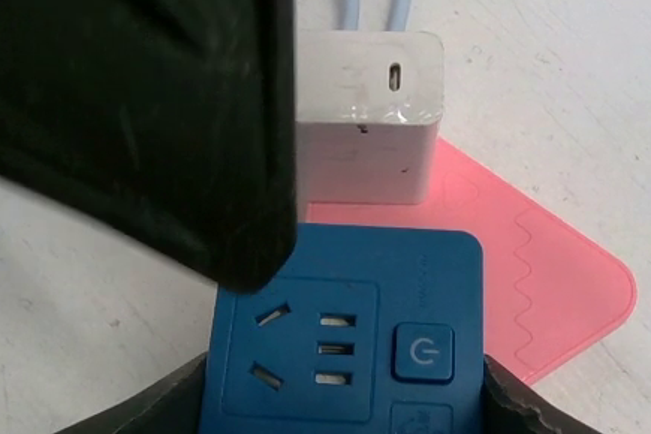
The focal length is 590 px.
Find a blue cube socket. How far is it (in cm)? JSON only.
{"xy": [344, 370], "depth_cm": 12.0}
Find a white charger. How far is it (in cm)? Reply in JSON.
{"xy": [367, 86], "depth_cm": 15.4}
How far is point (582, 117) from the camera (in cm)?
26.6
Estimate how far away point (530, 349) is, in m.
0.19
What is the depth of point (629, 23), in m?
0.28
